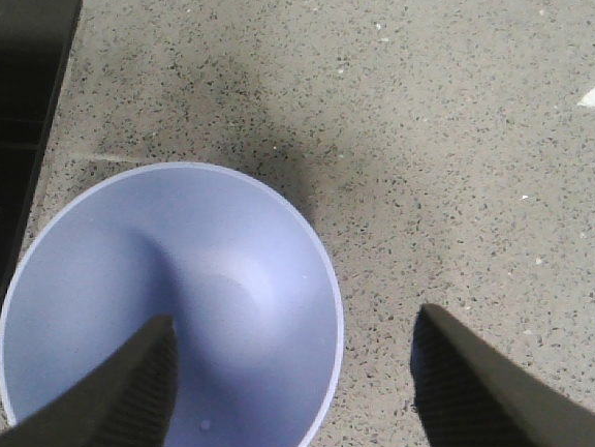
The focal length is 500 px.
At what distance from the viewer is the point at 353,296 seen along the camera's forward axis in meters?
0.286

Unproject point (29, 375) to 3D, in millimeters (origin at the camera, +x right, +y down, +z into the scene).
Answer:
(-119, 67, 228)

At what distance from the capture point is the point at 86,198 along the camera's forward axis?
232 millimetres

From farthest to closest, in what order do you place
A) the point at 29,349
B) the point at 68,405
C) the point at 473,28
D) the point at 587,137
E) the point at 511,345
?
the point at 473,28 → the point at 587,137 → the point at 511,345 → the point at 29,349 → the point at 68,405

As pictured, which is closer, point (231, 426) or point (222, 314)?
point (231, 426)

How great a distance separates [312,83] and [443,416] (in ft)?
0.848

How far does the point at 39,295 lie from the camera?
9.47 inches

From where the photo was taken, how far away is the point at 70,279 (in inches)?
9.85

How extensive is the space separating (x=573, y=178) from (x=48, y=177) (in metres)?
0.317

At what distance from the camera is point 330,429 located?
0.271 meters

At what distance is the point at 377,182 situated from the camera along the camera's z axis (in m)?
0.303

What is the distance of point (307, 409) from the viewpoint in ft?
0.718

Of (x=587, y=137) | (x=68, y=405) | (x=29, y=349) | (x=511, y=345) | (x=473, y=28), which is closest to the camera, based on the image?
(x=68, y=405)

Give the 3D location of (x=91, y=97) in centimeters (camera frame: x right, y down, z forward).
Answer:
(-13.3, -8.1, 32.7)

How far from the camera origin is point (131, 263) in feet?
0.869

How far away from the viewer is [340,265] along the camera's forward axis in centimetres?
29.1

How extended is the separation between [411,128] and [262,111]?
0.094m

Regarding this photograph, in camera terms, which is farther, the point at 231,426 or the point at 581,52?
the point at 581,52

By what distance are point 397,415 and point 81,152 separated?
24.2 centimetres

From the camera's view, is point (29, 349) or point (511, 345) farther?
point (511, 345)

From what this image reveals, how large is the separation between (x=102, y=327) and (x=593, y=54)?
331 millimetres

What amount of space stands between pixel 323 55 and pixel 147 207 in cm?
15.5

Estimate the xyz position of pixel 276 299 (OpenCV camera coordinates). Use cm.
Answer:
(-1.2, 4.2, 27.8)
